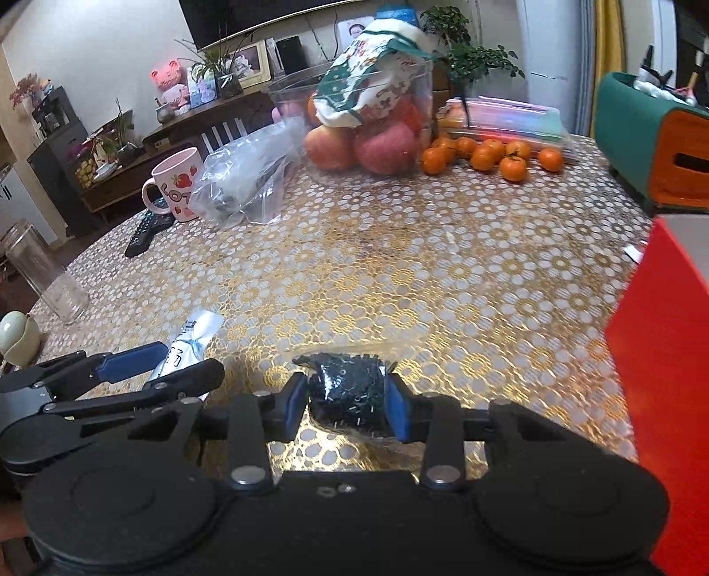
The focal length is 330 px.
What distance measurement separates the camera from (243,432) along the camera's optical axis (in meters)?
0.071

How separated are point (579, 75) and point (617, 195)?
1230 millimetres

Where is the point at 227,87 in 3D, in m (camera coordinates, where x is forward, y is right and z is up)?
(1.353, -0.618, 1.105)

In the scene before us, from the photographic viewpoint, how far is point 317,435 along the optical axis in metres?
0.206

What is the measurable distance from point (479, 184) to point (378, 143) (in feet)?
0.432

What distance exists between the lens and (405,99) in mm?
358

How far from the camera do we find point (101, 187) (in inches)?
67.91

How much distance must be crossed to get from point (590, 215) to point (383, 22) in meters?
0.349

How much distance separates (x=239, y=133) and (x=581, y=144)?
1.755 m

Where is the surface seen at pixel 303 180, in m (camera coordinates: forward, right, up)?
(0.457, -0.064, 0.177)

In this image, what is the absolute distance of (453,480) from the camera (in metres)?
0.054

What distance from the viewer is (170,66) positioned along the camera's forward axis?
4.549 feet

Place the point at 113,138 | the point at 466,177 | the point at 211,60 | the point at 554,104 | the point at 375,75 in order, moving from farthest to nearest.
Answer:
the point at 113,138
the point at 211,60
the point at 554,104
the point at 466,177
the point at 375,75

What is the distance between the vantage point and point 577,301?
223 mm

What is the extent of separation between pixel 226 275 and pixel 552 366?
32.4 cm

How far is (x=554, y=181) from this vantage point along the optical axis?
0.335 m

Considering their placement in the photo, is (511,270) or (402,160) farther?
(402,160)

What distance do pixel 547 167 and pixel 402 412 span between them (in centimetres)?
40.3

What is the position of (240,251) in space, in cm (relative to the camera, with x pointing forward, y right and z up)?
(37.0, -12.5, 6.0)

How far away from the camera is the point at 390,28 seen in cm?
30.6

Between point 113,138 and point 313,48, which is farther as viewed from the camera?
point 113,138

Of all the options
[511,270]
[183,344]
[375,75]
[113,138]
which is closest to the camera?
[183,344]

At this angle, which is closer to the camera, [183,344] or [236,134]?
[183,344]
